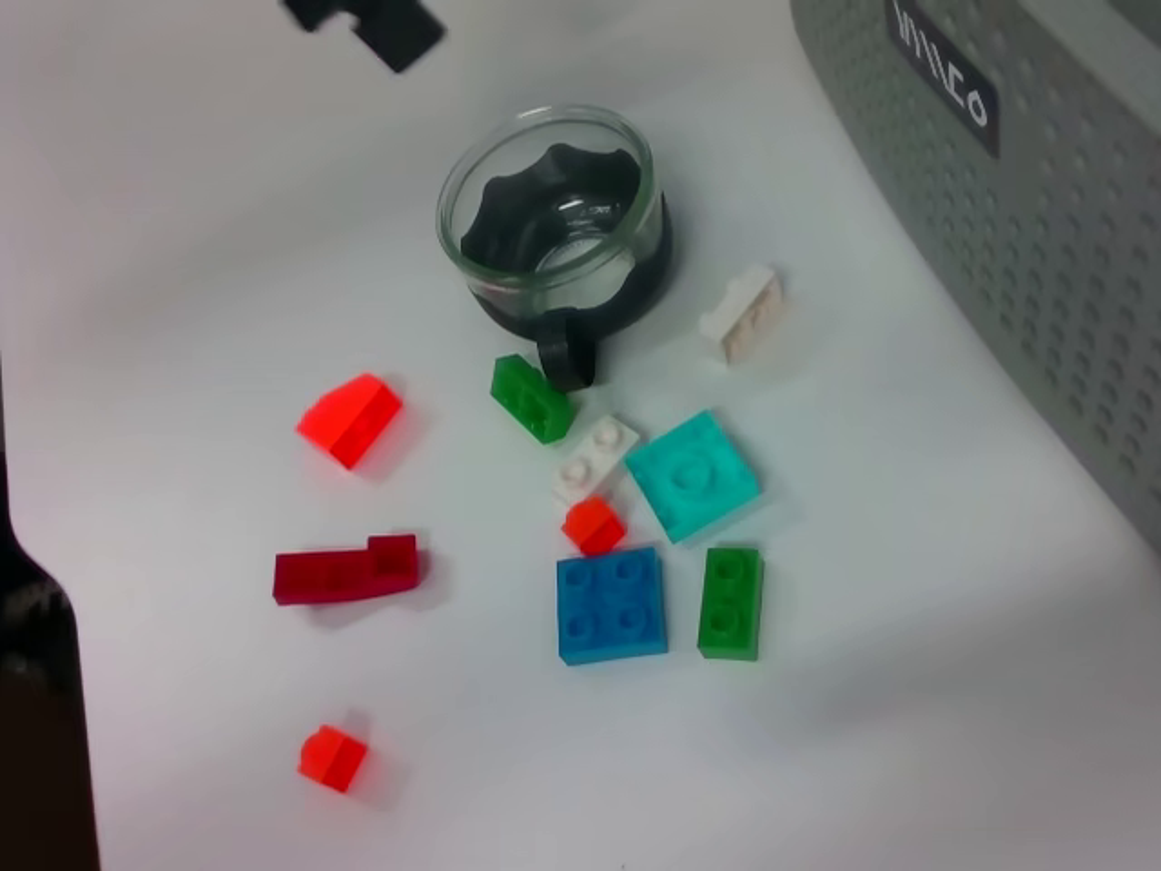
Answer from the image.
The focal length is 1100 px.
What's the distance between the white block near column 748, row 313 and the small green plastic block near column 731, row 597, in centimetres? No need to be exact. 10 cm
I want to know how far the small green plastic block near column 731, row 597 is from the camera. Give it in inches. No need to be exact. 12 in
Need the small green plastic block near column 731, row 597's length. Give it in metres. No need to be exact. 0.03 m
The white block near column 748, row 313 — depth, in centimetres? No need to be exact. 36 cm
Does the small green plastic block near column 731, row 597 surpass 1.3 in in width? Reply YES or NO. NO
